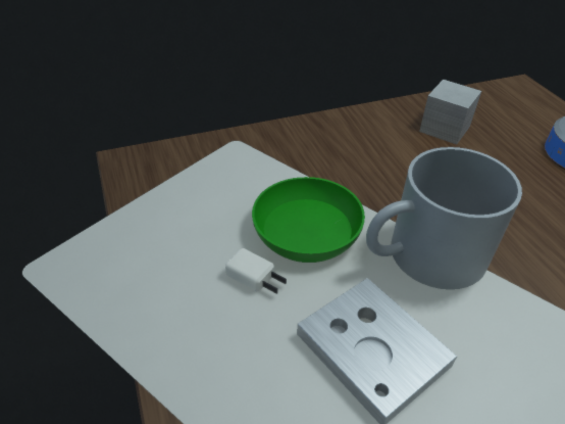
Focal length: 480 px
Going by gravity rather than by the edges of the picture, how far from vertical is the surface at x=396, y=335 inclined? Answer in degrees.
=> Roughly 90 deg
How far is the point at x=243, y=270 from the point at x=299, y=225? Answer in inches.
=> Roughly 3 inches
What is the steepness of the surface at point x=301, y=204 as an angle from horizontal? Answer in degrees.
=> Roughly 1 deg
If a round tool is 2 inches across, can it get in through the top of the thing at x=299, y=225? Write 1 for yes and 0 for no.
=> 1
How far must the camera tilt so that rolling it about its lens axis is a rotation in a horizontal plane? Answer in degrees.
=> Roughly 48 deg
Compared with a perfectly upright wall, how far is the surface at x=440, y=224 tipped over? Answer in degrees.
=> Roughly 0 deg
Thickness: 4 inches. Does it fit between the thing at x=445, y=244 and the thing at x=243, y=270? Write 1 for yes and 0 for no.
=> 0
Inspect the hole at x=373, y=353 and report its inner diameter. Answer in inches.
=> Roughly 1 inch
